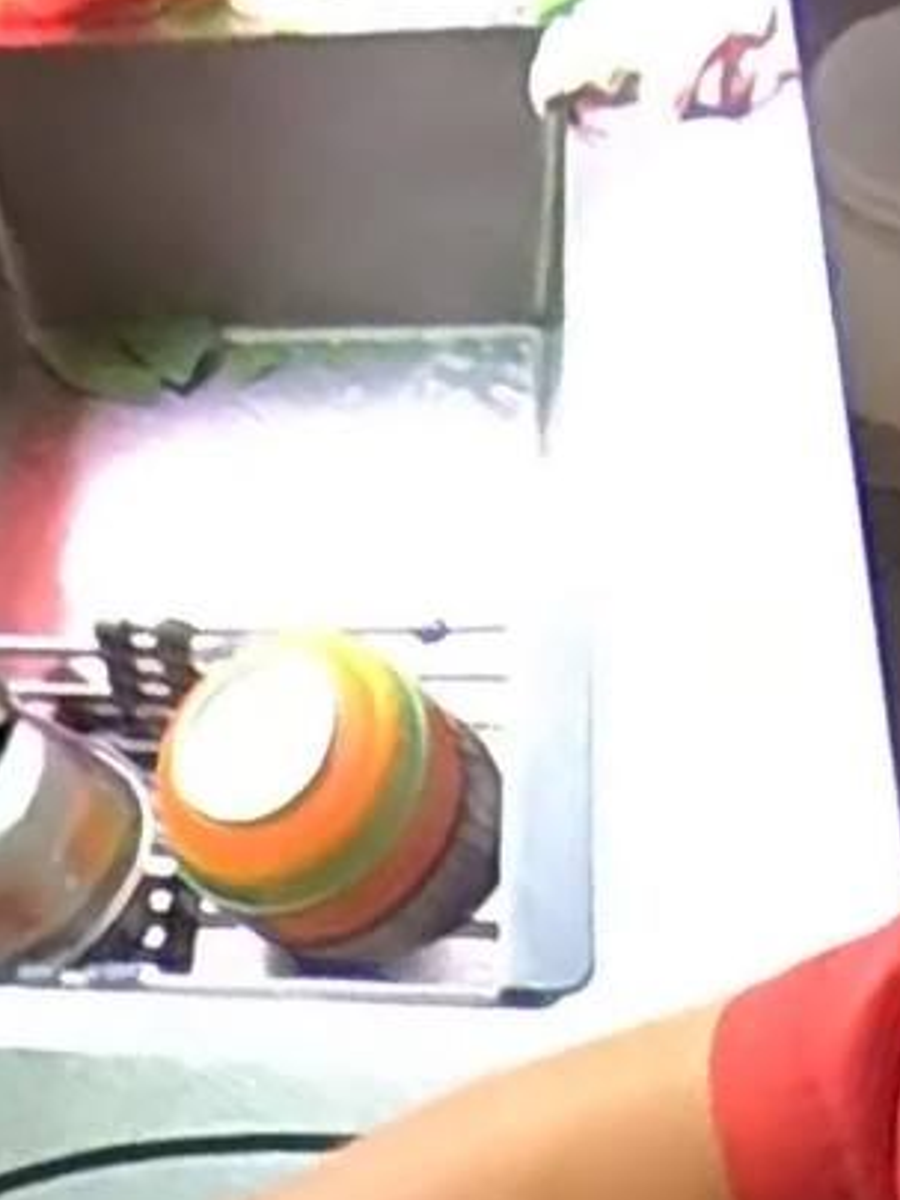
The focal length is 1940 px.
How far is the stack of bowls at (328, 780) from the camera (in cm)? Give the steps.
Edge pixels: (154, 800), (502, 800)
True size ≈ 13.7 cm
Apparent size = 502 - 154 = 348 px
Depth = focal length × true size / apparent size = 1940 × 13.7 / 348 = 76.4 cm
